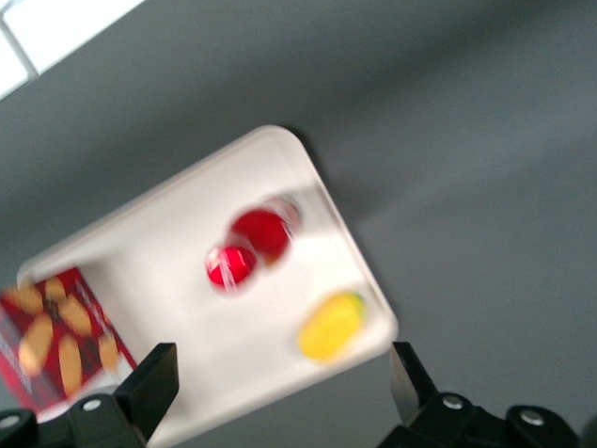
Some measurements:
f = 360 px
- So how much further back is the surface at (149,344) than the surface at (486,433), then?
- 34.4 centimetres
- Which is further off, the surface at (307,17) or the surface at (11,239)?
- the surface at (11,239)
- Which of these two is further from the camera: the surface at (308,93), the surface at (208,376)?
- the surface at (208,376)
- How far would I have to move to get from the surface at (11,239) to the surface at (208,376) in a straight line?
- 27.9 centimetres
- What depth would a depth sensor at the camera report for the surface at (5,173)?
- 40.8 centimetres
